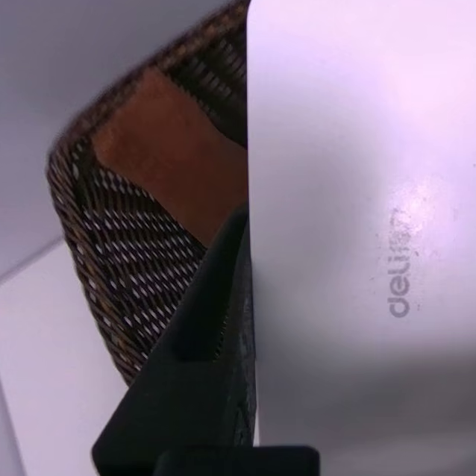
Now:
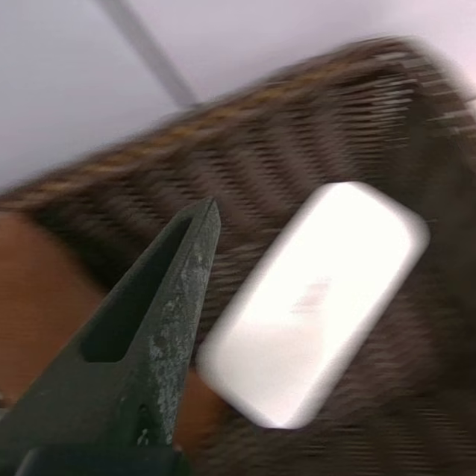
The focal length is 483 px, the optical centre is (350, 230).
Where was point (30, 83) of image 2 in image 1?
out of view
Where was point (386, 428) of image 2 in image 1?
hidden
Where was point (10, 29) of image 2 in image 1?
out of view
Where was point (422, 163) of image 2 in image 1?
out of view
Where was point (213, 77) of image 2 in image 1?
out of view
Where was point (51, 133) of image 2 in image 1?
[174, 3]
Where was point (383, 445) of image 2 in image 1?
hidden
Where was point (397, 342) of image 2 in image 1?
out of view
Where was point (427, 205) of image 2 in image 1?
out of view
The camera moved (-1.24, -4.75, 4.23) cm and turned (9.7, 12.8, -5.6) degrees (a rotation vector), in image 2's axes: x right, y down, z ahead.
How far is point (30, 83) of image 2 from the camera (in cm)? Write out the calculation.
In image 1: out of view, so can't triangulate
Depth ~ 17.4 cm
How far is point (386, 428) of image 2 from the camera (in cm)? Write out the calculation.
In image 1: hidden, so can't triangulate
Depth ~ 24.6 cm
